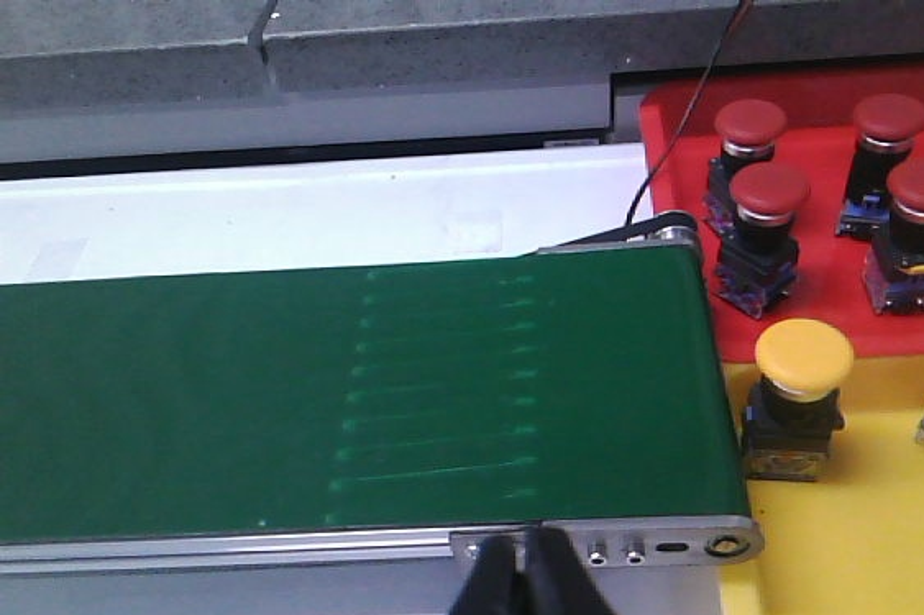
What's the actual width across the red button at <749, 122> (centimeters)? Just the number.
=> 3.6
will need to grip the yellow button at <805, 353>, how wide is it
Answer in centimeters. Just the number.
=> 3.5
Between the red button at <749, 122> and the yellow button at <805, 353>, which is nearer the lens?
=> yellow button
